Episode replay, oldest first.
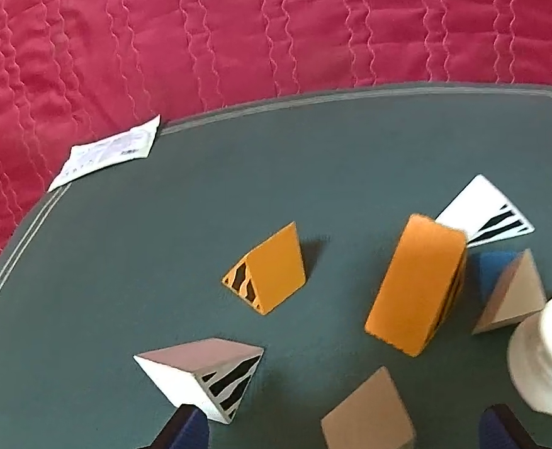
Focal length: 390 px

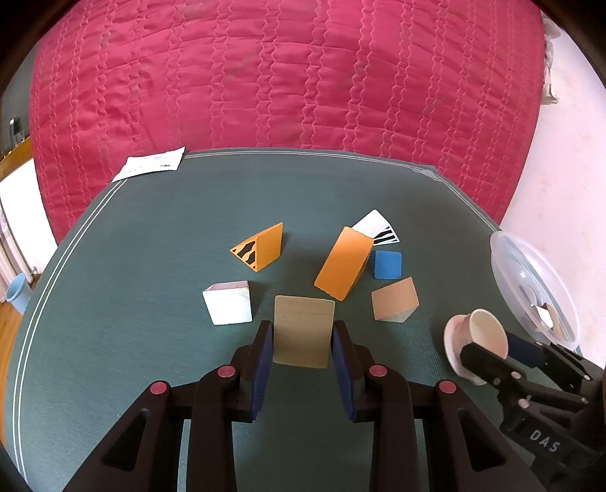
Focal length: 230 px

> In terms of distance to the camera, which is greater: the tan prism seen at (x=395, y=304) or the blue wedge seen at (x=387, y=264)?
Farther: the blue wedge
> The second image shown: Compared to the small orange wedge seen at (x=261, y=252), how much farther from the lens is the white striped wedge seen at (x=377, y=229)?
That's about 0.05m.
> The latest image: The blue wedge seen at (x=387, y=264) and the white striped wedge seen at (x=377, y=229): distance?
Just about 0.04m.
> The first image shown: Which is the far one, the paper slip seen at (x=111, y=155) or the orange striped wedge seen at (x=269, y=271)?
The paper slip is further away.
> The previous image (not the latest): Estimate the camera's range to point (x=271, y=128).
I'd say 0.41m.
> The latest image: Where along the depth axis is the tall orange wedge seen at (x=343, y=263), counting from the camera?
0.20m from the camera.
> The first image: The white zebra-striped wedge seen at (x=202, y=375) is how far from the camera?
Approximately 0.13m.
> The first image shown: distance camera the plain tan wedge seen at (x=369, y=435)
0.11m, roughly.
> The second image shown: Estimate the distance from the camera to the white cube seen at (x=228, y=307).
Roughly 0.15m.
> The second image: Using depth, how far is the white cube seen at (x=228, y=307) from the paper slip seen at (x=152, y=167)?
Approximately 0.38m.
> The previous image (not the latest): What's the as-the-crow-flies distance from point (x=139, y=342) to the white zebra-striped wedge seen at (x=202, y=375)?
Around 0.08m.
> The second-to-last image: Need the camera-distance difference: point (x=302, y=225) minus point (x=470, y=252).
It's 0.05m deeper.
